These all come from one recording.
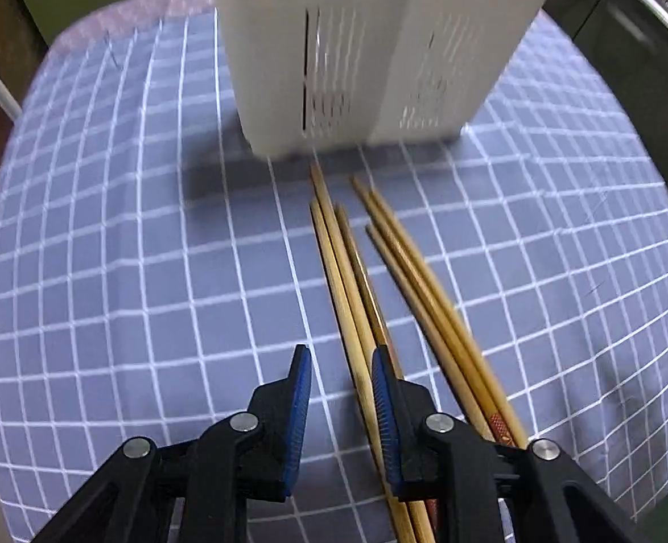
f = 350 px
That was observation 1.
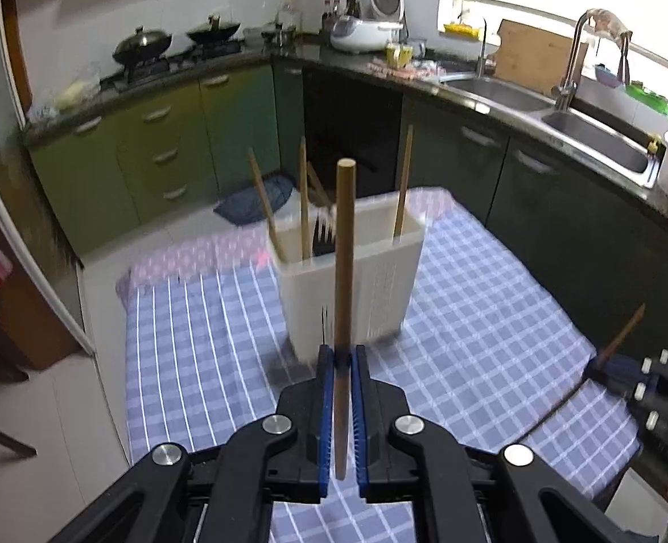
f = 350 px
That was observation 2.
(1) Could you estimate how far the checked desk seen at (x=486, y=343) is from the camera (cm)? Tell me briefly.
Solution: About 41.2 centimeters from the camera.
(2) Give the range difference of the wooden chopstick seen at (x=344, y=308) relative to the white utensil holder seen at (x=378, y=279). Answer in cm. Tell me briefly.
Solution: Something like -22.2 centimeters.
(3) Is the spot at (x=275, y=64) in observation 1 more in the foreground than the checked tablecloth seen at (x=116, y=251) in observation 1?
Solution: Yes
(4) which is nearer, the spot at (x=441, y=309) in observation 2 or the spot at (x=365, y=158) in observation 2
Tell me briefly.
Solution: Pretty sure it's the spot at (x=441, y=309) in observation 2.
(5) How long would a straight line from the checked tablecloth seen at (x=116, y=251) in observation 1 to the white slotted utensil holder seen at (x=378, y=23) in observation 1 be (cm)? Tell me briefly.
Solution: Roughly 17.1 centimeters.
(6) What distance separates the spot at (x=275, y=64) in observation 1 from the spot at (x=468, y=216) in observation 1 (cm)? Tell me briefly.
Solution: Somewhere around 13.1 centimeters.
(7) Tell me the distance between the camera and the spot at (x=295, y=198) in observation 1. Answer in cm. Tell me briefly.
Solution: Looks like 18.4 centimeters.
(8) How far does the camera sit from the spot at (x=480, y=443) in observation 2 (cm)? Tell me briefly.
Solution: Approximately 31.9 centimeters.
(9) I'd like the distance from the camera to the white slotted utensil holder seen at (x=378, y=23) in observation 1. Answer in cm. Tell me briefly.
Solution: It's about 11.0 centimeters away.
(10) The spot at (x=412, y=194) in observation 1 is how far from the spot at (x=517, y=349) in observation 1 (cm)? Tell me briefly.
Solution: Roughly 10.4 centimeters in a straight line.
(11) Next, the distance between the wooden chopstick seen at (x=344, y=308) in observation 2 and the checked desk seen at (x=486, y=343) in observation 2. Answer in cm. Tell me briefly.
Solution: 36.3 centimeters or so.
